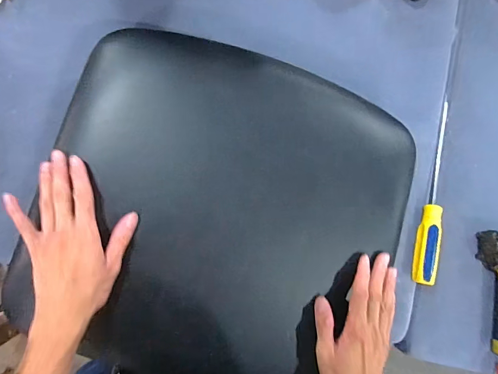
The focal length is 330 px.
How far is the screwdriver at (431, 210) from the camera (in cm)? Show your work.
Edge pixels: (445, 100), (422, 285)
Physical size across the line of sight ≈ 27.5 cm
Apparent size = √((445 - 422)² + (285 - 100)²) = 186 px
Distance = focal length · physical size / apparent size = 330 · 27.5 / 186 = 48.8 cm
